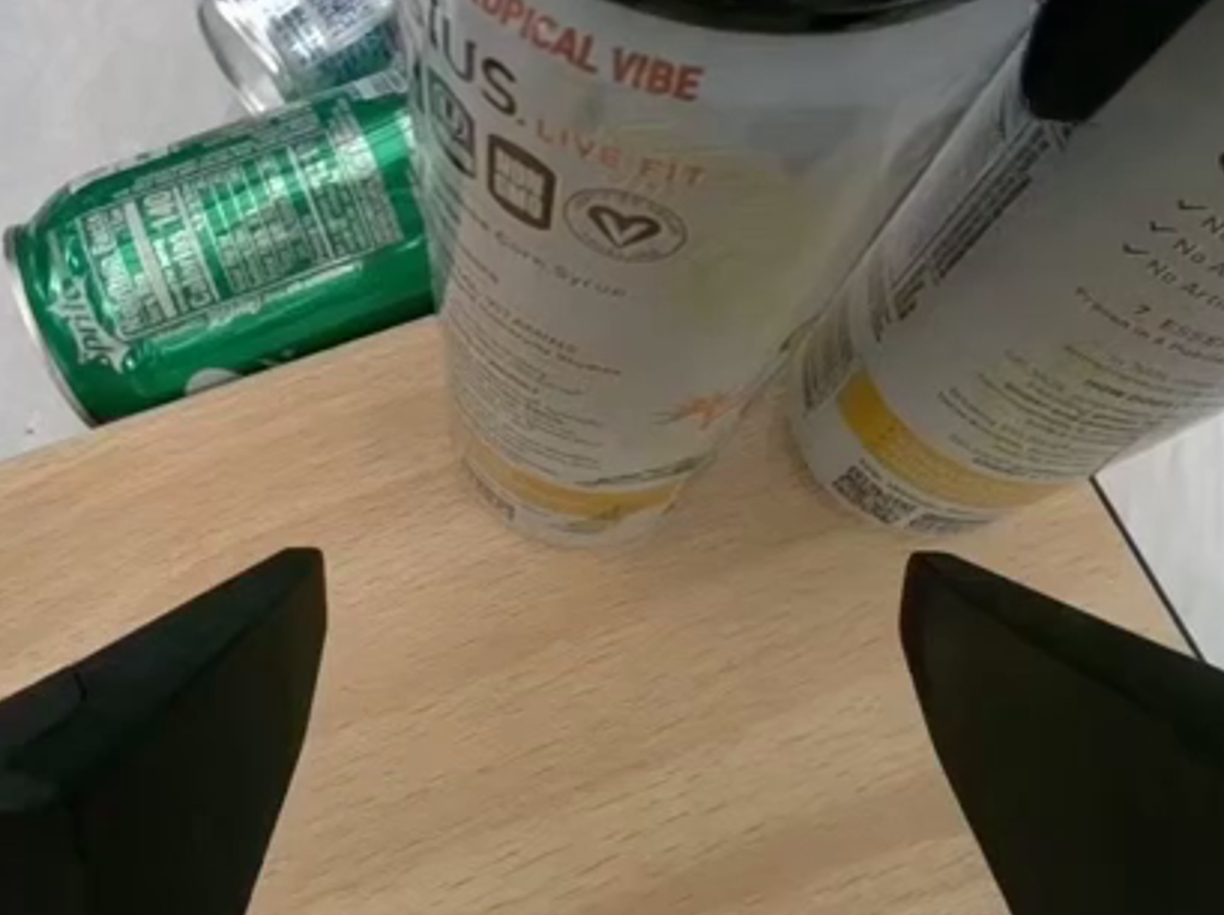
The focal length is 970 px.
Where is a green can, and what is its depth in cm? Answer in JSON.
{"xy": [219, 258], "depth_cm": 20.9}
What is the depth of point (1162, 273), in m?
0.109
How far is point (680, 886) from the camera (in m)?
0.181
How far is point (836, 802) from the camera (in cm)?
18.6
